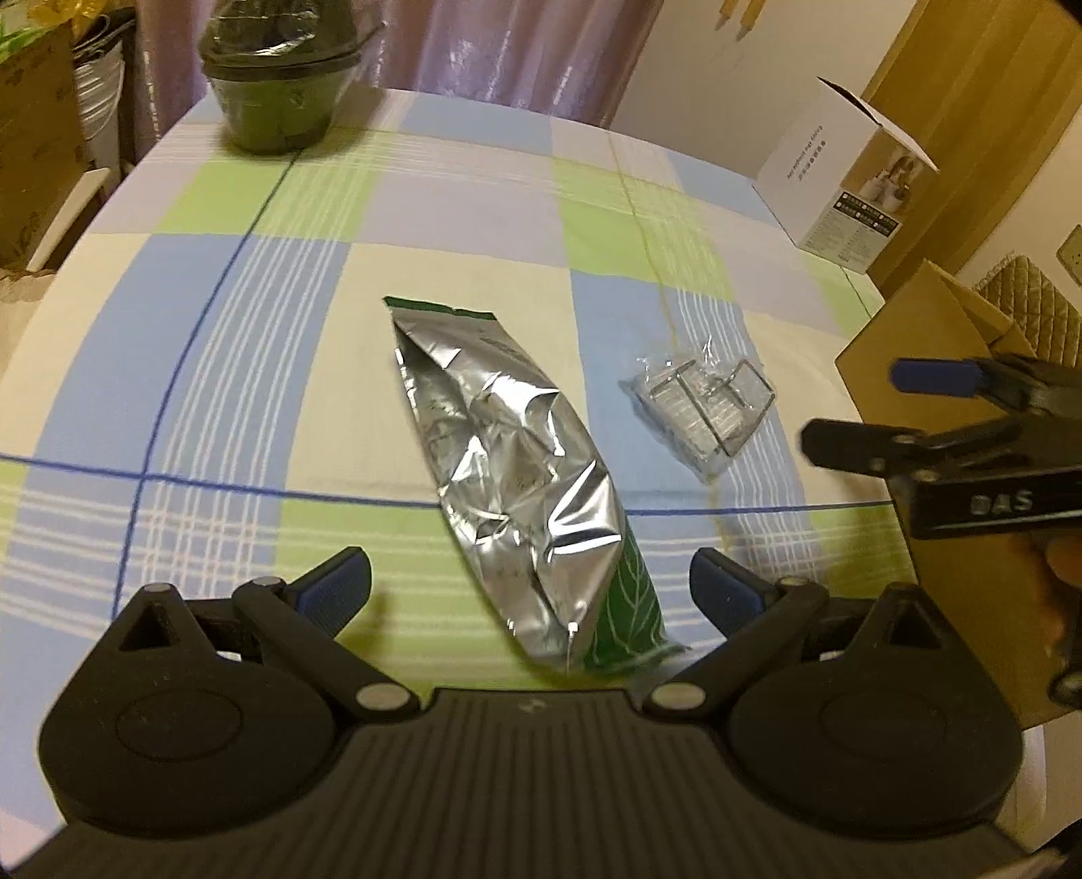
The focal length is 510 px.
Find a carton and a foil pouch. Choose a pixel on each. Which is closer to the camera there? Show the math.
Carton: pixel (915, 321), depth: about 29.3 cm
Foil pouch: pixel (508, 467), depth: about 19.9 cm
Compare the depths: 19.9 < 29.3
Closer to the camera: foil pouch
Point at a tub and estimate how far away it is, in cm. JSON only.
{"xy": [281, 82], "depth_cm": 25.9}
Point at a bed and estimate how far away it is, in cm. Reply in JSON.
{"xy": [203, 379], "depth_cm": 21.4}
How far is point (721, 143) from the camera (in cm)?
78.1
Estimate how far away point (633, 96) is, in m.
1.10
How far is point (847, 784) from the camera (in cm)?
3.8
